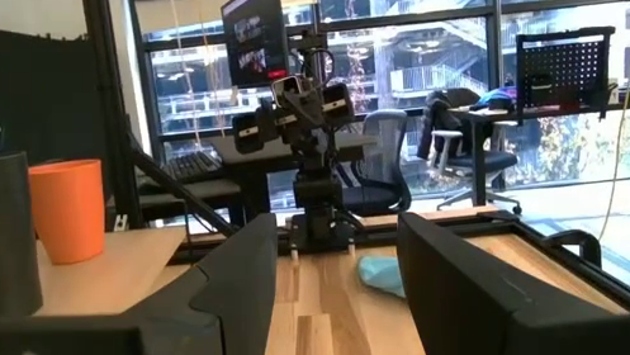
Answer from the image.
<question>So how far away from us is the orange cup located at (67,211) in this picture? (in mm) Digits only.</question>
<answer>419</answer>
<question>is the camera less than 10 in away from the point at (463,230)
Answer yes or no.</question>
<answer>No</answer>
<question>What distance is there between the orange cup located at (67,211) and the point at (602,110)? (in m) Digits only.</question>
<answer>2.74</answer>
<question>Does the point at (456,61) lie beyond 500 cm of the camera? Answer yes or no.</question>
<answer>No</answer>
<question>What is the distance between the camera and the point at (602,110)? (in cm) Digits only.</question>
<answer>236</answer>
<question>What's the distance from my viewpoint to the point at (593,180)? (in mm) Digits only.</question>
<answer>3874</answer>
